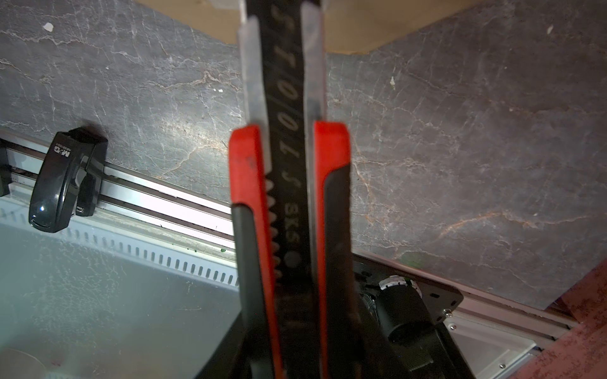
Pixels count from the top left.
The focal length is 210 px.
(1) How far is pixel (377, 75) from where the picture was taken?
(A) 4.9in
(B) 8.1in
Solution: B
(2) Can you measure the black stapler @ (62, 183) to pixel (506, 279)?
(A) 46.6in
(B) 10.4in
(C) 22.0in
(D) 98.6in
Solution: C
(3) How far is the black stapler @ (62, 183) from where the picture was taken?
(A) 8.3in
(B) 5.8in
Solution: A
(4) Looking from the camera, how much further away is pixel (101, 201) than pixel (235, 196)?
(A) 15.4in
(B) 8.5in
Solution: B
(5) Tell which is farther away: pixel (450, 345) or pixel (506, 279).
(A) pixel (450, 345)
(B) pixel (506, 279)
Solution: B
(6) Pixel (110, 123) — depth?
(A) 9.0in
(B) 17.9in
Solution: A
(7) What distance is pixel (164, 13) from the camera at?
(A) 1.8in
(B) 7.5in
(C) 3.7in
Solution: B
